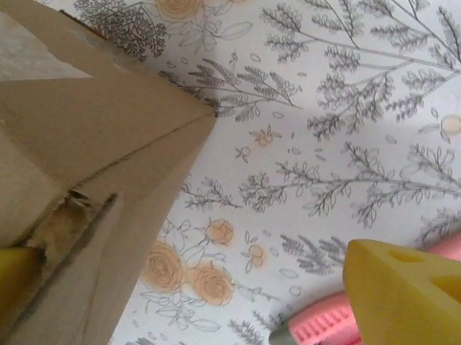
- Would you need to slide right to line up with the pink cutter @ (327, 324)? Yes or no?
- Yes
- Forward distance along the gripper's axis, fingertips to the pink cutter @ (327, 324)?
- Roughly 6.9cm
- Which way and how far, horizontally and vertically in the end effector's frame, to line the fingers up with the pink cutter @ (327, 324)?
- Right: 7.9cm, down: 12.1cm
